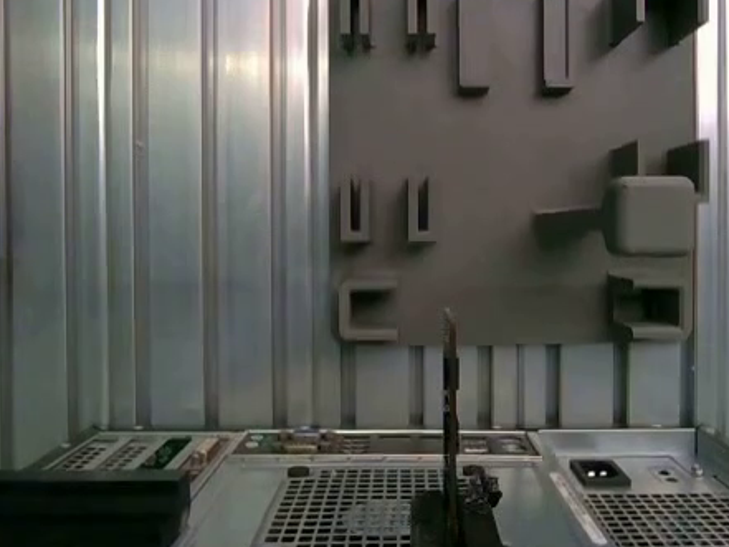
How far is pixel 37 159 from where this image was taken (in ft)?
1.26

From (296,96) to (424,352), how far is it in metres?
0.16

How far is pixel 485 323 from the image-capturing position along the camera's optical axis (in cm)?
37.1

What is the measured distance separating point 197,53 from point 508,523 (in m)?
0.30

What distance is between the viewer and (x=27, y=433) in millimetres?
395

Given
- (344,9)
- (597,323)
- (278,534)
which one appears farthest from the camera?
(597,323)

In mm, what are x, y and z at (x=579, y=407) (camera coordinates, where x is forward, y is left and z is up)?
(375, -125, -78)

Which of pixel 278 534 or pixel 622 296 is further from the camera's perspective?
pixel 622 296

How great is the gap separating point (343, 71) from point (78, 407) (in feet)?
0.81

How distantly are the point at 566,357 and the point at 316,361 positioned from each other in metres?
0.14

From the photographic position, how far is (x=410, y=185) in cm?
35.5

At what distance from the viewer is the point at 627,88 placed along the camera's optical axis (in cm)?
35.8

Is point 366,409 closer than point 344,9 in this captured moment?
No

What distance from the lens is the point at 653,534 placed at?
266 mm

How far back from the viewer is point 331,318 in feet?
1.25

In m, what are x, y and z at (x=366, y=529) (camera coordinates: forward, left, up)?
(0.253, -0.001, -0.097)

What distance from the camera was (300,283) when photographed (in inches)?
14.96

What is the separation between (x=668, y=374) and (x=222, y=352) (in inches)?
10.21

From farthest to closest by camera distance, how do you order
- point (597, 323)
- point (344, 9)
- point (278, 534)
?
point (597, 323) > point (344, 9) > point (278, 534)

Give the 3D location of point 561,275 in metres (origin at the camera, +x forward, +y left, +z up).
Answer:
(0.367, -0.112, -0.001)

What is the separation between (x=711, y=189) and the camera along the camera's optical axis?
0.36 metres

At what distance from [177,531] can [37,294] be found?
0.20 m

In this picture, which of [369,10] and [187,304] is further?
[187,304]
